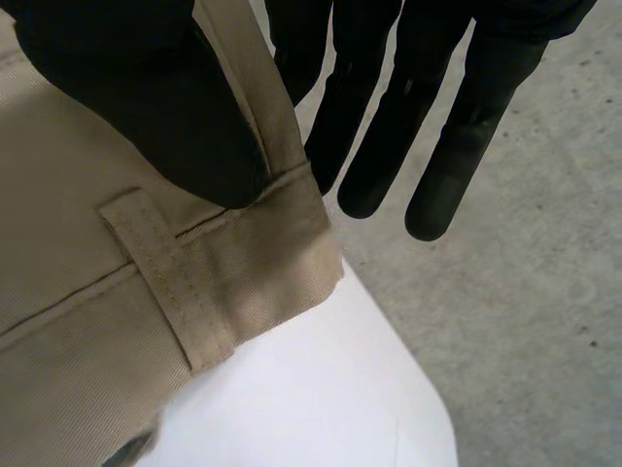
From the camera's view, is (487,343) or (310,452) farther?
(487,343)

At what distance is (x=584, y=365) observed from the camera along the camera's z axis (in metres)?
0.493

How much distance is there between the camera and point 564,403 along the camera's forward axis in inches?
20.07

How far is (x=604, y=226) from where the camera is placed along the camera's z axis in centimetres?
45.7

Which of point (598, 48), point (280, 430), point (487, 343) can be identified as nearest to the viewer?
point (280, 430)

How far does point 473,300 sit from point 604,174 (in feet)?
0.705

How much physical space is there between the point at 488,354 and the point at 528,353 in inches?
1.95

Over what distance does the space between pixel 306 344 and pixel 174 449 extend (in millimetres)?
160

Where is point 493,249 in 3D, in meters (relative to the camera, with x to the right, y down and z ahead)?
(0.243, 0.025, 0.498)

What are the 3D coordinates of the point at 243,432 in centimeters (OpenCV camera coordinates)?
(-3.6, 11.2, 21.2)

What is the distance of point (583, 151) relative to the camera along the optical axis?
449 mm

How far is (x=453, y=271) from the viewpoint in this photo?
518mm

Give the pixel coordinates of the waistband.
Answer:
(243, 262)

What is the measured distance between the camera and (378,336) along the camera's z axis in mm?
483

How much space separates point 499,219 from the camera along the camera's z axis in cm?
48.9

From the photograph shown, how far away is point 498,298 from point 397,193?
0.636ft

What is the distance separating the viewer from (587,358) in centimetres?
49.1

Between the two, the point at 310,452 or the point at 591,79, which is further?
the point at 591,79
